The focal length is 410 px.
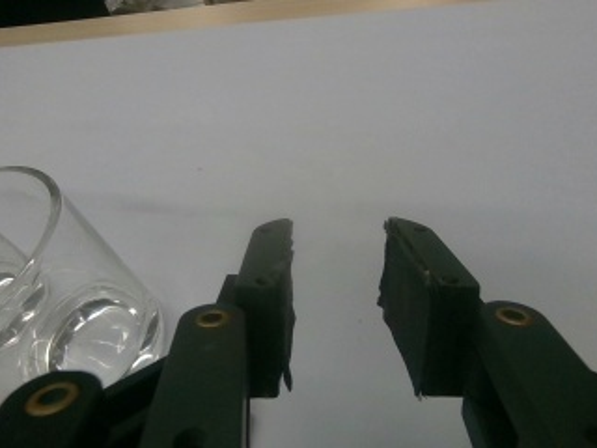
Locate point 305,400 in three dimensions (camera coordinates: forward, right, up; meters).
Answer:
(0.157, 0.003, -0.069)

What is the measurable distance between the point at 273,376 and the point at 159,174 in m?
0.207

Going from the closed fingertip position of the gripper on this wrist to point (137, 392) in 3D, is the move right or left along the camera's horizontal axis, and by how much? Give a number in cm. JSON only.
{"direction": "left", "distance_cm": 3.6}

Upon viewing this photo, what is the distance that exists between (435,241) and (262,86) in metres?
0.238

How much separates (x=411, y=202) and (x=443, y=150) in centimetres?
4.1

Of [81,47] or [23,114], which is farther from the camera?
[81,47]

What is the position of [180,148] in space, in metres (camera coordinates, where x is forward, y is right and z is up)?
(0.271, -0.079, 0.050)

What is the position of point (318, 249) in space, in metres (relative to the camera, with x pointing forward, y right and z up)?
(0.199, 0.010, -0.012)

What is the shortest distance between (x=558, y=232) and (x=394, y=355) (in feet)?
0.306

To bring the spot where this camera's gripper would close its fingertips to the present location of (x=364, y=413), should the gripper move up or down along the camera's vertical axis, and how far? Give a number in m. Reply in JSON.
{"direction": "down", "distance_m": 0.064}

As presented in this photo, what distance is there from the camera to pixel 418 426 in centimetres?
14.4

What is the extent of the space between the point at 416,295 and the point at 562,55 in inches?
9.84

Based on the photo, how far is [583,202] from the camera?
18.5 centimetres

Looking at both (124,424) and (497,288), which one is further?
(497,288)

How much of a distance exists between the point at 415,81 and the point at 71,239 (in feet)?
0.723

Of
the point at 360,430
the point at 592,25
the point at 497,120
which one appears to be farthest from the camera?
the point at 592,25

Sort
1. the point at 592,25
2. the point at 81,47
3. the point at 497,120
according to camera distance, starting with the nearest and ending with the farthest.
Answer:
the point at 497,120, the point at 592,25, the point at 81,47

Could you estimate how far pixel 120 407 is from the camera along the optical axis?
0.063 m

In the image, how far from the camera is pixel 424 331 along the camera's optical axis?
2.94 inches

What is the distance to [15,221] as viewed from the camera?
0.526 ft

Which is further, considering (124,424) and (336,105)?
(336,105)

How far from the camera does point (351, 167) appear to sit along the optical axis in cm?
22.8

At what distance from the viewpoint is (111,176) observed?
26.9 cm

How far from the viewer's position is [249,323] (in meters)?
0.076

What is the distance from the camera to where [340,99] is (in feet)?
0.871

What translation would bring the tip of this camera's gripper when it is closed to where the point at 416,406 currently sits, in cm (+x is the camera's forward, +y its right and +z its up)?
(3.6, 3.4, -6.0)

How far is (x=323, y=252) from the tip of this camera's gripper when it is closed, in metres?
0.085
